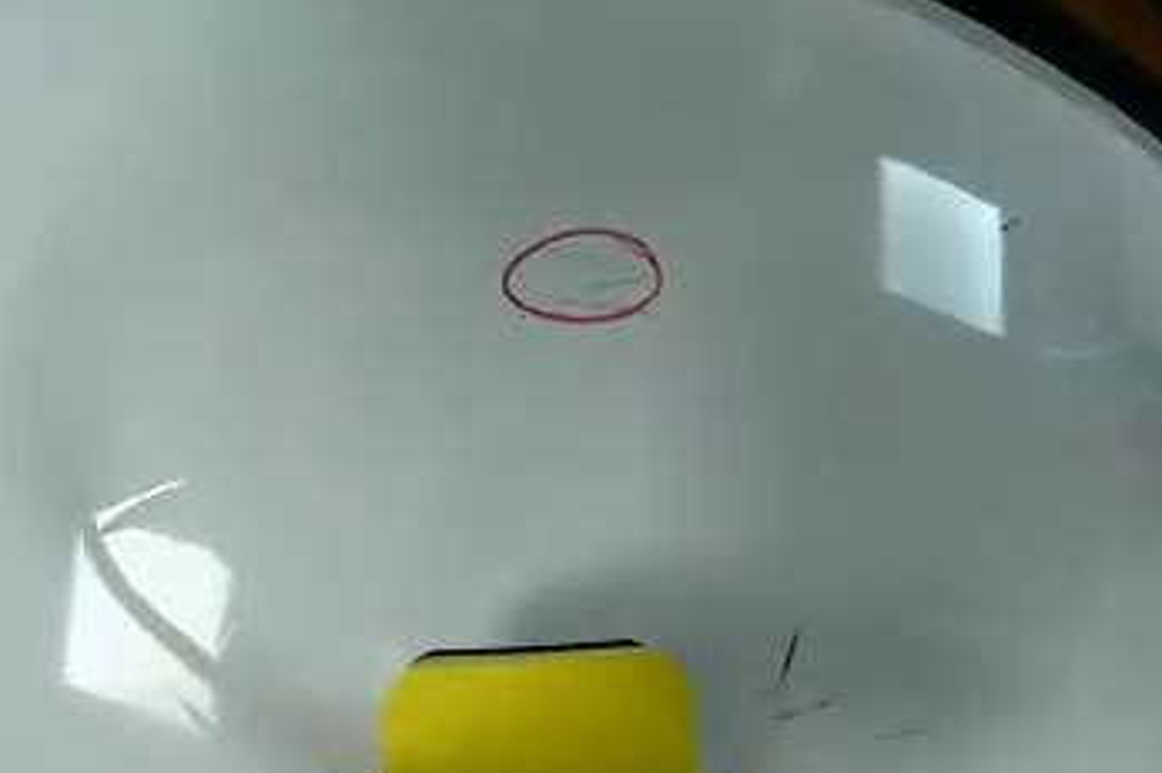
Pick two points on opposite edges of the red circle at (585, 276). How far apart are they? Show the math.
Real size ~ 4.1 cm
Endpoints: (503, 276), (664, 276)
Size in pixels = 664 - 503 = 161 px
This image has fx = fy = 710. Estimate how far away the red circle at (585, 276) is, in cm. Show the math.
Depth = focal length * real size / size in pixels = 710 * 4.1 / 161 = 18.1 cm
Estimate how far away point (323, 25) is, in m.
0.17
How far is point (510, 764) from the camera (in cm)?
9.7
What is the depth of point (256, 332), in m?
0.17
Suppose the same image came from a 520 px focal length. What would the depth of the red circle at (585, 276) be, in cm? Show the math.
Depth = focal length * real size / size in pixels = 520 * 4.1 / 161 = 13.2 cm
